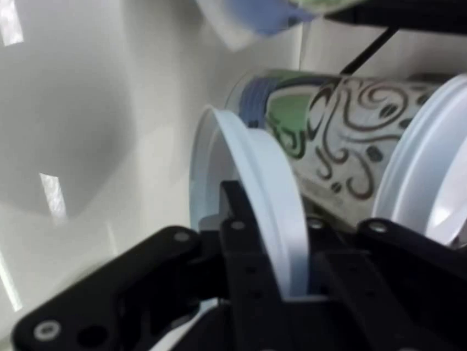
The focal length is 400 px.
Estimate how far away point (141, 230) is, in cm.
23.9
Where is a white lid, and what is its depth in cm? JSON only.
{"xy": [448, 149], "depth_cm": 16.0}
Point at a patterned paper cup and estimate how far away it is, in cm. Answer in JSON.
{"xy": [389, 142], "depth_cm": 16.8}
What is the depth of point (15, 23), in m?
0.157
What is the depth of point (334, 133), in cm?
18.8
